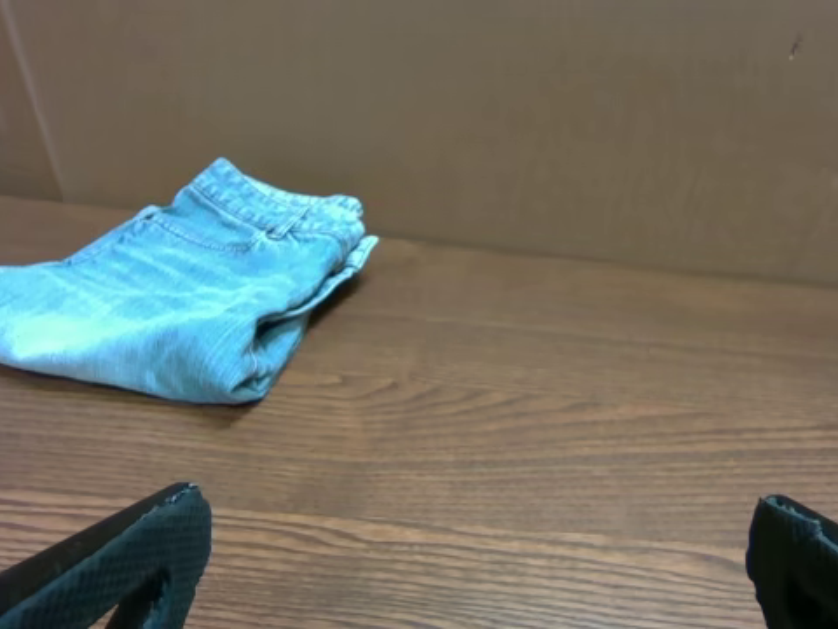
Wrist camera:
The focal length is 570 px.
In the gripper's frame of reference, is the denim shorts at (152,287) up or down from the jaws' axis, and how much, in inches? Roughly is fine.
down: 4 in
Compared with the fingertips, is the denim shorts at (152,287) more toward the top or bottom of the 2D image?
top
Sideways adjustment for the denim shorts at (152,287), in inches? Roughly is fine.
left: 10 in
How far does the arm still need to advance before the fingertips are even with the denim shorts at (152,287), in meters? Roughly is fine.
0.32 m
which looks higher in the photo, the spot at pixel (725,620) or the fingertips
the fingertips
